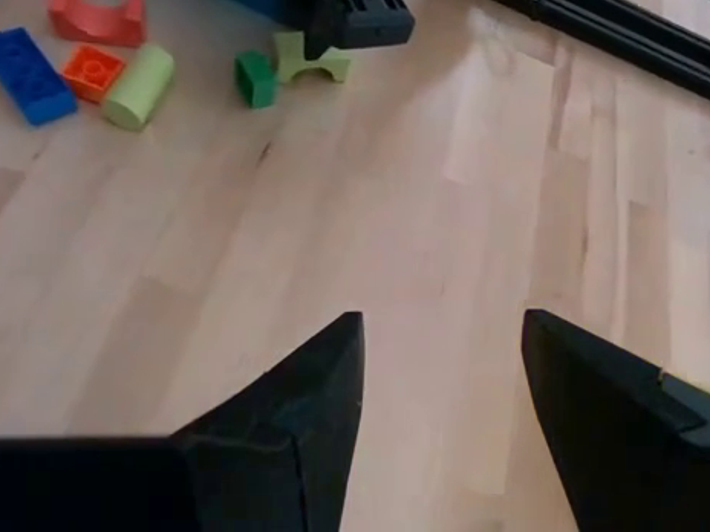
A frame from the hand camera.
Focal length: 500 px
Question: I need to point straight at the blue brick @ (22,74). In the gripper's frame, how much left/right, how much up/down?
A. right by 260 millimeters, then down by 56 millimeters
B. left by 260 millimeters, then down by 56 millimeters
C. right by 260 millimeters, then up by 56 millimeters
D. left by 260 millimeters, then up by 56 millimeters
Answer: D. left by 260 millimeters, then up by 56 millimeters

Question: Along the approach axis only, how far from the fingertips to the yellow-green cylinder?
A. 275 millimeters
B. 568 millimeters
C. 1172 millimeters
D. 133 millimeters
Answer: A. 275 millimeters

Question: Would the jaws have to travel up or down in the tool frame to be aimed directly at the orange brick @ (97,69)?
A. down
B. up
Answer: B. up

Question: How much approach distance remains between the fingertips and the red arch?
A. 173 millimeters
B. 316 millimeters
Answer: B. 316 millimeters

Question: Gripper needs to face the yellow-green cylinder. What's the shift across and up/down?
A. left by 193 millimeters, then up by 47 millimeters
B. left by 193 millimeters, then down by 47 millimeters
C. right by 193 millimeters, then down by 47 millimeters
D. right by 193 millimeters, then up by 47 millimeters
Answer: A. left by 193 millimeters, then up by 47 millimeters

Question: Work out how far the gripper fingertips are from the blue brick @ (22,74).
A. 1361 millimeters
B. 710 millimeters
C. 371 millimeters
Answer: C. 371 millimeters

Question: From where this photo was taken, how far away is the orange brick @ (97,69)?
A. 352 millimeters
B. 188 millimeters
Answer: A. 352 millimeters

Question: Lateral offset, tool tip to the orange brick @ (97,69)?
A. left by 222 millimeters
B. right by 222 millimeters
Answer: A. left by 222 millimeters

